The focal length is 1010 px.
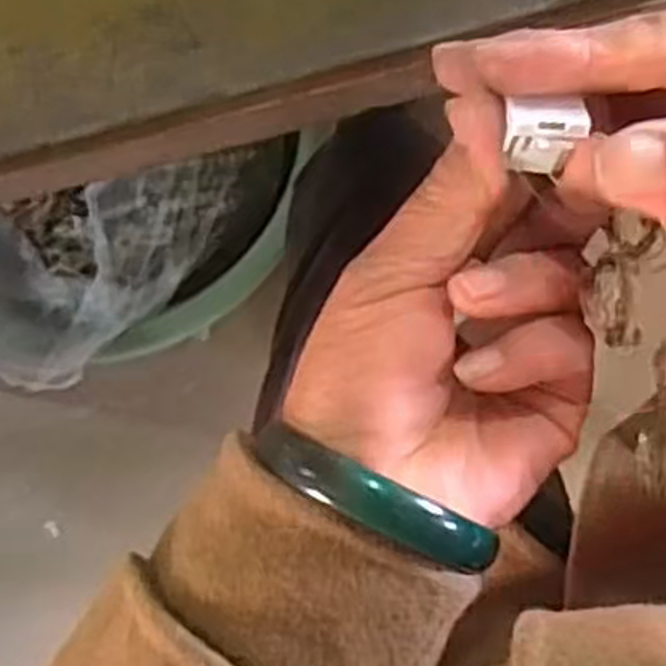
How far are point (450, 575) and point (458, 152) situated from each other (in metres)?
0.106

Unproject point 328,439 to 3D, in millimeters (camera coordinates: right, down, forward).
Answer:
(-1, 27, 250)

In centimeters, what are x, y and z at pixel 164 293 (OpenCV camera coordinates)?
(-15.0, -3.4, 90.0)

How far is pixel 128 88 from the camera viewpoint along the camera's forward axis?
1.061 ft

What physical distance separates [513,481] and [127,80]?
0.175 metres

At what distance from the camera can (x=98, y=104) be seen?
32.5 centimetres

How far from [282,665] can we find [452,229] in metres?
0.117

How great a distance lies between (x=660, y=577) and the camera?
1.083 ft

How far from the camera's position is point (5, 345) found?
87.1 cm

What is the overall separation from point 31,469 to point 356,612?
2.922ft

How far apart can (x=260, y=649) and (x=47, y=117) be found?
0.594ft

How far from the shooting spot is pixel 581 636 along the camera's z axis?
0.207 metres

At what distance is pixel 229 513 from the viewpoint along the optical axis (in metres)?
0.261

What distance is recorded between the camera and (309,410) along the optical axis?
9.97 inches

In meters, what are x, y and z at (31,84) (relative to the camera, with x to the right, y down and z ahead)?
(-0.096, -0.079, 0.327)

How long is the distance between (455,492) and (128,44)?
0.178 meters

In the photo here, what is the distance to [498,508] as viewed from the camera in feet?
0.845

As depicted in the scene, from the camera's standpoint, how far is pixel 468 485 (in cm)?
25.5
